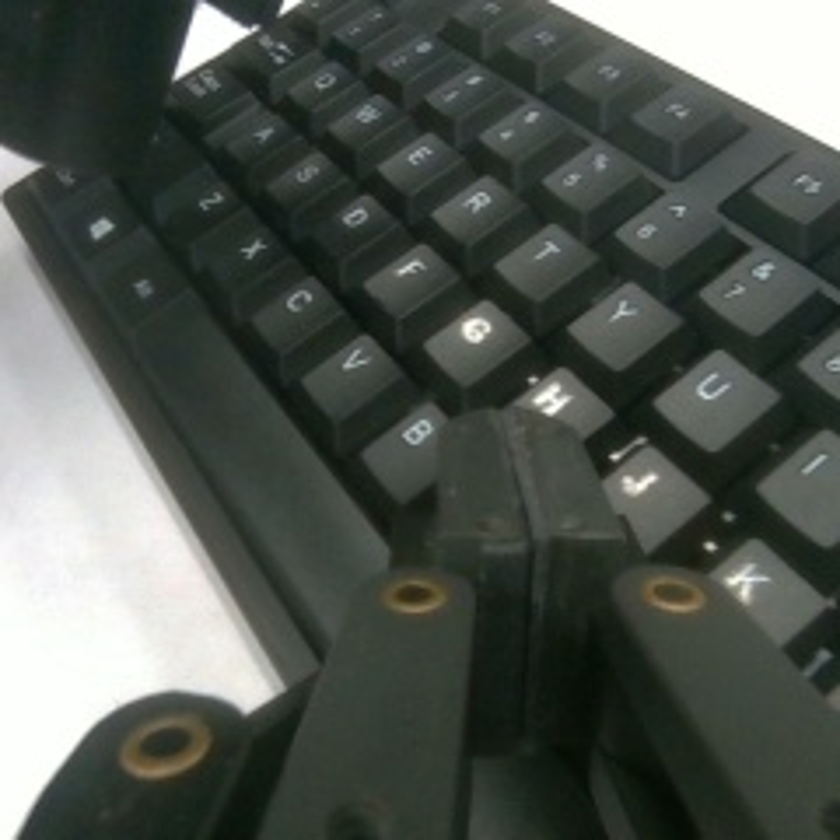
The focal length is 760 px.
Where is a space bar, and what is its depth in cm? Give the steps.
Pixel: (316, 551)
Opposite edges: (218, 497), (303, 441)
Apparent size = √((303 - 218)² + (497 - 441)²) = 102 px
True size ≈ 1.6 cm
Depth = focal length × true size / apparent size = 760 × 1.6 / 102 = 11.9 cm
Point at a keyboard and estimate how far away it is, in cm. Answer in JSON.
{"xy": [453, 218], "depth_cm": 13.9}
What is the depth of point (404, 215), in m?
0.15
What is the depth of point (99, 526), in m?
0.14
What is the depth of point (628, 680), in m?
0.06
